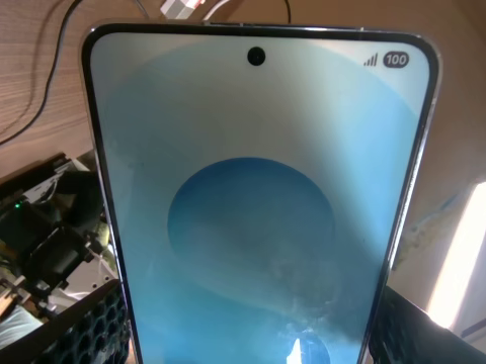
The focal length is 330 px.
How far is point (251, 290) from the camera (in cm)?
8.8
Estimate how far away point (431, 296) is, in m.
2.46
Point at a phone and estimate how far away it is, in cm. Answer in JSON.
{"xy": [260, 120], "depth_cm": 7.0}
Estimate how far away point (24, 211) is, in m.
0.47
